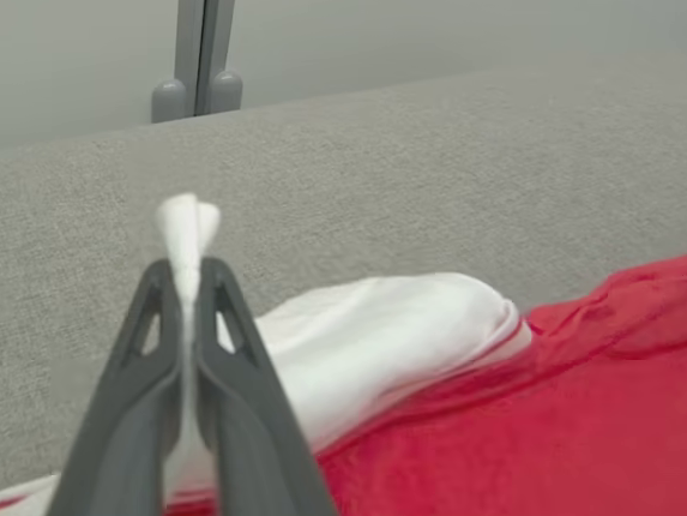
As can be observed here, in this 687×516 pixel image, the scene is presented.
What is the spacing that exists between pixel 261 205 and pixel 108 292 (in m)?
0.093

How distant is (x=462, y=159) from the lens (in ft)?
1.177

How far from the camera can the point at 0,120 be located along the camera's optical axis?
0.530 m

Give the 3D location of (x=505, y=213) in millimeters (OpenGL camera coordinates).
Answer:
(80, 23, -324)

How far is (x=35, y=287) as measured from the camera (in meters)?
0.218

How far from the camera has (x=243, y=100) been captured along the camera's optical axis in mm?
694

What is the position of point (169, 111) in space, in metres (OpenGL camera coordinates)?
(-0.193, 0.166, -0.634)

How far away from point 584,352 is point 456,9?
635 millimetres

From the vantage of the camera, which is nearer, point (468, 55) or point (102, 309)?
point (102, 309)

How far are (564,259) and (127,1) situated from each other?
453mm

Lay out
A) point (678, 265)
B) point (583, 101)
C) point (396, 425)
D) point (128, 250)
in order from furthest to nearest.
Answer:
point (583, 101)
point (678, 265)
point (128, 250)
point (396, 425)

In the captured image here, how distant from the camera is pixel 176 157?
312 millimetres

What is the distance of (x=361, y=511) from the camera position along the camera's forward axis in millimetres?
182

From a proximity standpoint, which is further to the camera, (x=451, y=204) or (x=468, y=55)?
(x=468, y=55)

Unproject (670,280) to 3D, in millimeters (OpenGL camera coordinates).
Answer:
(138, -9, -289)

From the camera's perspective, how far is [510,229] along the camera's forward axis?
313mm

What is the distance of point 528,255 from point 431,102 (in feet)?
0.548

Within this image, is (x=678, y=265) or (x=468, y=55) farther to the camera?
(x=468, y=55)

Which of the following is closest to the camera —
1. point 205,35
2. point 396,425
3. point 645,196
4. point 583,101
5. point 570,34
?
point 396,425

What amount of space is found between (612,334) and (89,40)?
1.658 feet

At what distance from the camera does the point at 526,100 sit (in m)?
0.454

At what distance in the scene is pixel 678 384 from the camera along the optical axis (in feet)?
0.833

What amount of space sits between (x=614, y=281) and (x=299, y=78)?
0.513 meters
